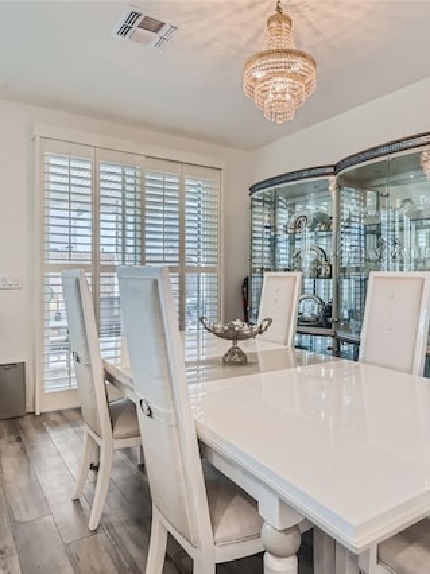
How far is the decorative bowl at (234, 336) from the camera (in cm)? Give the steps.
Edges: (198, 319), (272, 321)
Actual size ≈ 38.3 cm
Size in the image = √((272 - 198)² + (321 - 319)²) = 74 px
Focal length ≈ 410 px
Depth = focal length × actual size / size in the image = 410 × 38.3 / 74 = 212.2 cm
